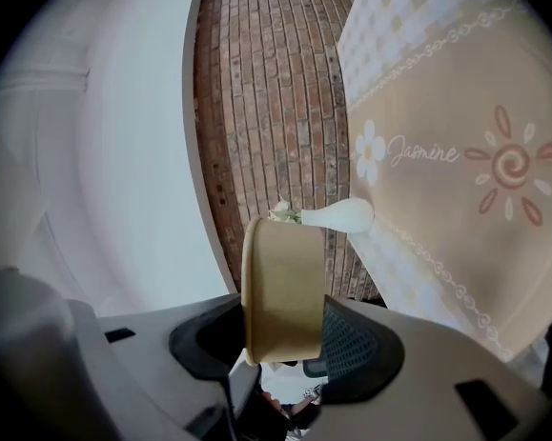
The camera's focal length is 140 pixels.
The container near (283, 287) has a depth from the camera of 0.091 m.
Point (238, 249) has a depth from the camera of 0.896 m.
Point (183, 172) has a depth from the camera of 0.619 m.
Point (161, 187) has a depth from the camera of 0.664 m.
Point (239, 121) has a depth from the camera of 0.632 m.
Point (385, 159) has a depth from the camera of 0.268 m.
